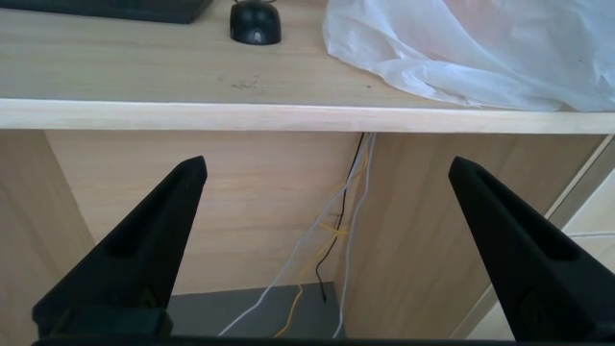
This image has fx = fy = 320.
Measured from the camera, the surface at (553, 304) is 7 centimeters away.
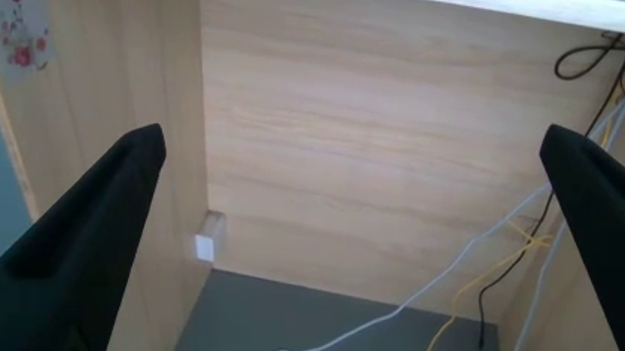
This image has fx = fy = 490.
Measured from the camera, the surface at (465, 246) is 103 centimeters away.
